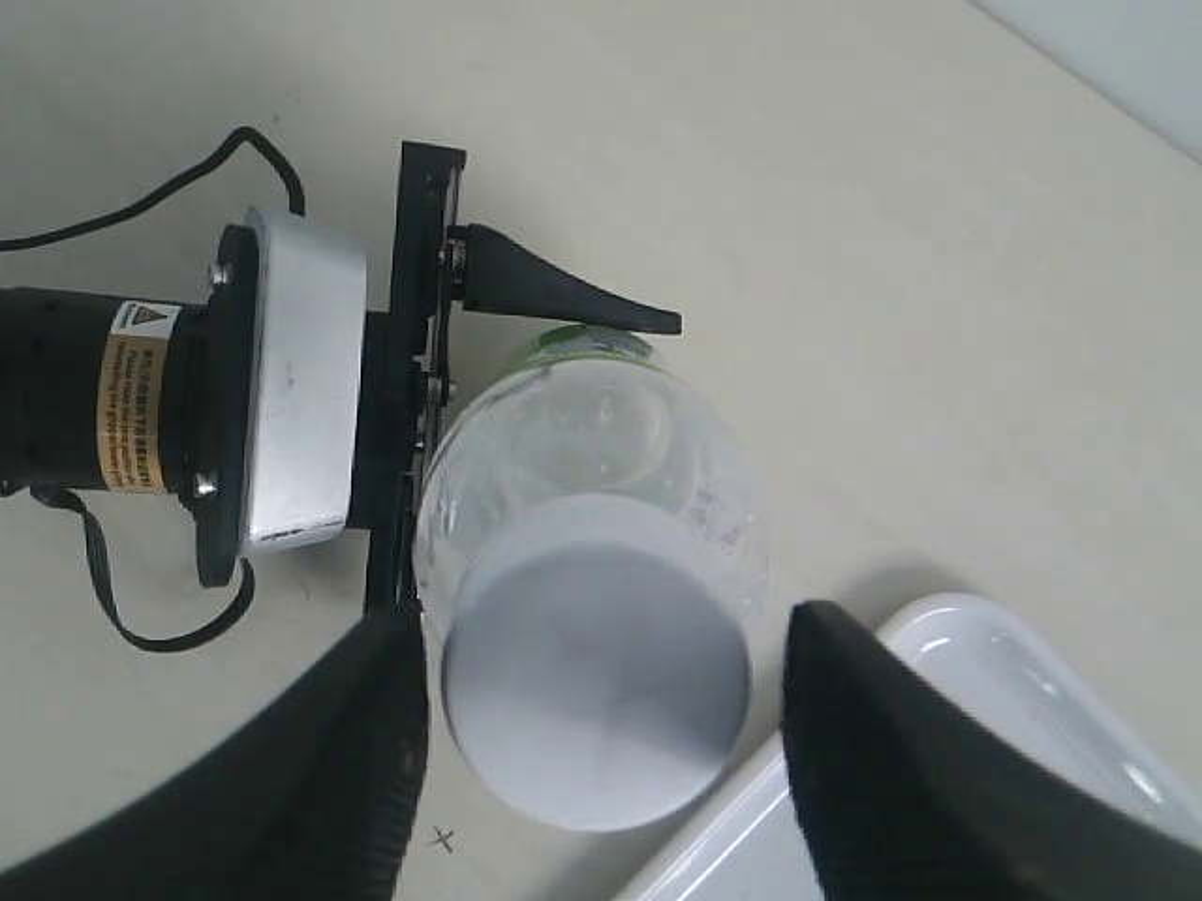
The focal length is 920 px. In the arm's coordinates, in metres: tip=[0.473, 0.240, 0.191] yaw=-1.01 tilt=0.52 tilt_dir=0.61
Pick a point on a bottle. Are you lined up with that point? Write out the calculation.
Bottle: pixel (590, 549)
Going straight down, the gripper lands at: (610, 674)
Gap right in the image ≈ -0.003 m
Gap up in the image ≈ 0.015 m
Image right, in the arm's axes = (cos(yaw), sin(yaw)) = (cos(-1.01), sin(-1.01)) = (0.532, -0.847)
Image up, in the arm's axes = (-sin(yaw), cos(yaw)) = (0.847, 0.532)
Move = gap right * image right + gap up * image up = -0.003 * (0.532, -0.847) + 0.015 * (0.847, 0.532) = (0.011, 0.011) m
Target = tip + move = (0.473, 0.240) + (0.011, 0.011) = (0.484, 0.251) m
Distance to move = sqrt(0.011^2 + 0.011^2) = 0.016 m
Lined up (within 0.02 m)? 0.016 < 0.02, so yes
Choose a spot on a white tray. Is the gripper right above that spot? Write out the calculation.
White tray: pixel (740, 849)
Going straight down, the gripper lands at: (610, 674)
Gap right in the image ≈ 0.046 m
Gap up in the image ≈ -0.077 m
Image right, in the arm's axes = (cos(yaw), sin(yaw)) = (cos(-1.01), sin(-1.01)) = (0.532, -0.847)
Image up, in the arm's axes = (-sin(yaw), cos(yaw)) = (0.847, 0.532)
Move = gap right * image right + gap up * image up = 0.046 * (0.532, -0.847) + (-0.077) * (0.847, 0.532) = (-0.041, -0.080) m
Target = tip + move = (0.473, 0.240) + (-0.041, -0.080) = (0.432, 0.160) m
Distance to move = sqrt((-0.041)^2 + (-0.080)^2) = 0.090 m
Lined up (within 0.02 m)? 0.090 >= 0.02, so no
